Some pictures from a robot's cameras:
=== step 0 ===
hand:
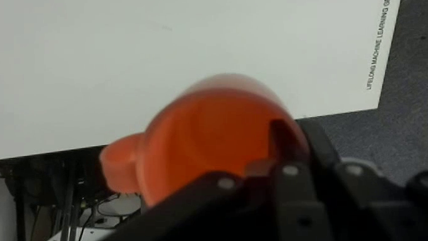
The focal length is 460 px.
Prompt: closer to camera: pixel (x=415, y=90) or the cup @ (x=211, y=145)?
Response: the cup @ (x=211, y=145)

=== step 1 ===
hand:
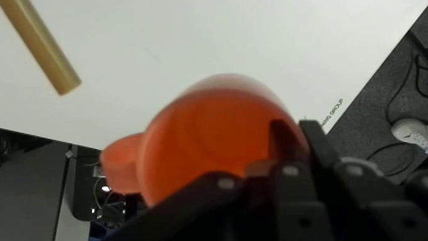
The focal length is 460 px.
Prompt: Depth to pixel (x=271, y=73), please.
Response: 578 millimetres

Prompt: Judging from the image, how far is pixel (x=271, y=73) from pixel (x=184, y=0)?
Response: 150 millimetres

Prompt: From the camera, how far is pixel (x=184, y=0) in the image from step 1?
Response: 498 millimetres

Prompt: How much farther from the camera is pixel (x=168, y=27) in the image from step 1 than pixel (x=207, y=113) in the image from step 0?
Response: 334 millimetres

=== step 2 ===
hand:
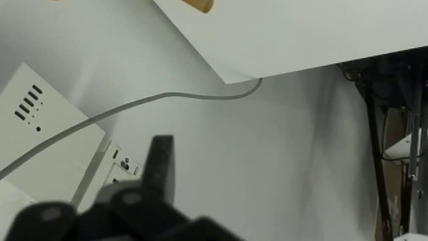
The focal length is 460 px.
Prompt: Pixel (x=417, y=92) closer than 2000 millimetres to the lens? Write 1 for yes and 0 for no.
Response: 1

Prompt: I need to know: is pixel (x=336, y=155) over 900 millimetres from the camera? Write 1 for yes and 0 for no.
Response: 1

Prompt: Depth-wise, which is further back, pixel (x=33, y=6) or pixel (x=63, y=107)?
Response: pixel (x=33, y=6)

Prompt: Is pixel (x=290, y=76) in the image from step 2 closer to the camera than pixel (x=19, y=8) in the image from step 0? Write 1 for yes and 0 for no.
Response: 0

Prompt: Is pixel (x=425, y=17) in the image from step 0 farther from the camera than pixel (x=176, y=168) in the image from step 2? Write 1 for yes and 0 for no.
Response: 1

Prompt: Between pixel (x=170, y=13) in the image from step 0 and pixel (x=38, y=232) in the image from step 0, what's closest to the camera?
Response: pixel (x=170, y=13) in the image from step 0

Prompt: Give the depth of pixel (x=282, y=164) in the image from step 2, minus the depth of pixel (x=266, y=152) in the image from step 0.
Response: 942 millimetres

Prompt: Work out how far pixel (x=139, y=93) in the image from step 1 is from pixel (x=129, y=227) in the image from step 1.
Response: 483 millimetres

